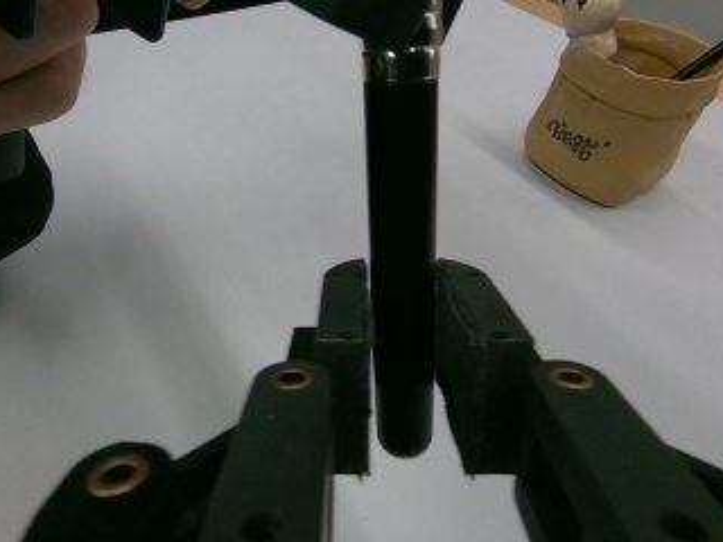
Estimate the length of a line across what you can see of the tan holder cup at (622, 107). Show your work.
True span ≈ 7.3 cm
Opposite edges: (557, 75), (682, 138)
Apparent span = √((682 − 557)² + (138 − 75)²) = 140 px
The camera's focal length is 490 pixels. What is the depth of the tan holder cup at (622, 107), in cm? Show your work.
Distance from the camera = focal length × true span / apparent span = 490 × 7.3 / 140 = 25.6 cm
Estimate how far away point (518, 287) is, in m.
0.24
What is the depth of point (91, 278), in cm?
23.7
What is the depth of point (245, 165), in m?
0.30
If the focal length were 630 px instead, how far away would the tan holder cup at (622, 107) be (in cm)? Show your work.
Distance from the camera = focal length × true span / apparent span = 630 × 7.3 / 140 = 32.9 cm
